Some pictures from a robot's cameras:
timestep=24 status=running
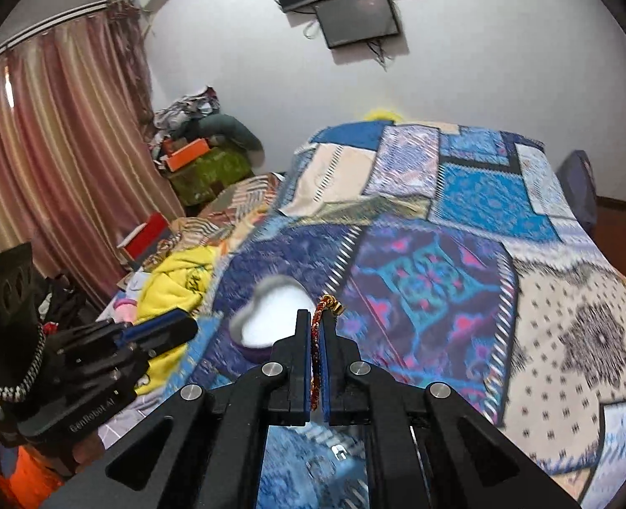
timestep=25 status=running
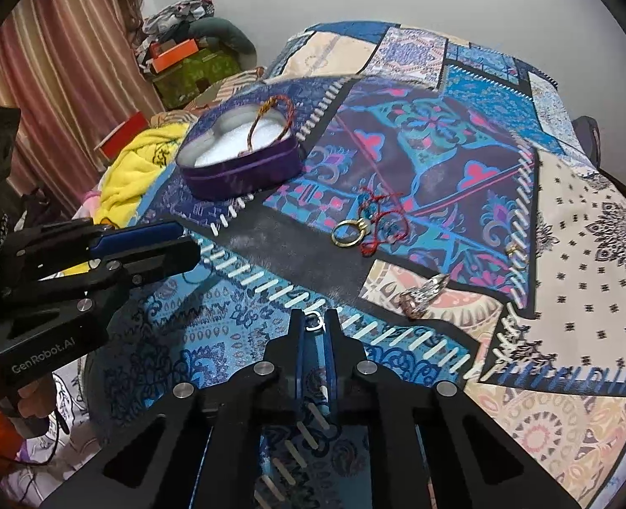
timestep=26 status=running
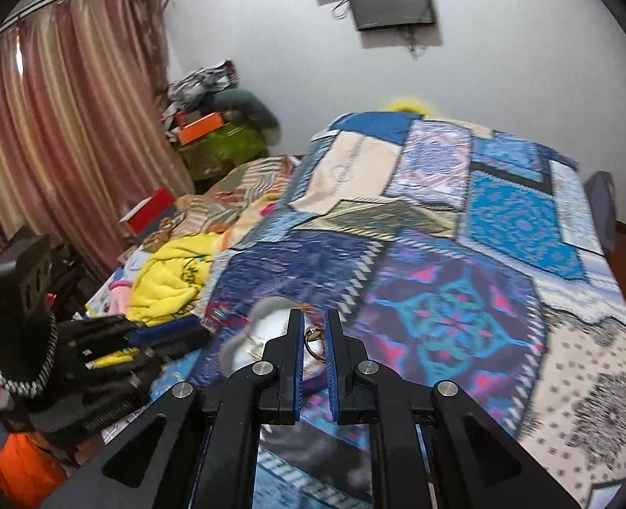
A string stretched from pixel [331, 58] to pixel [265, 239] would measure 127.9 cm.
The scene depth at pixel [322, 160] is 56.7 cm.
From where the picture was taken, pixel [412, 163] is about 53.3 cm away.
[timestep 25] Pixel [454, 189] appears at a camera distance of 16.2 cm.
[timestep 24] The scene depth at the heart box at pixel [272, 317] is 26.8 cm.
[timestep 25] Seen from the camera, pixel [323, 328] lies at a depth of 12.3 cm.
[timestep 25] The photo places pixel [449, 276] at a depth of 13.4 cm.
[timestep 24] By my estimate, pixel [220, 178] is 153.2 cm from the camera.
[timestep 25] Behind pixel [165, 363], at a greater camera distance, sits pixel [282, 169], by 6.2 cm.
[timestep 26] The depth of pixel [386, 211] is 39.9 cm.
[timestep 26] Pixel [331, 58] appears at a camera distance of 109.5 cm.
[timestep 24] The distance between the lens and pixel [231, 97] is 147.0 cm.
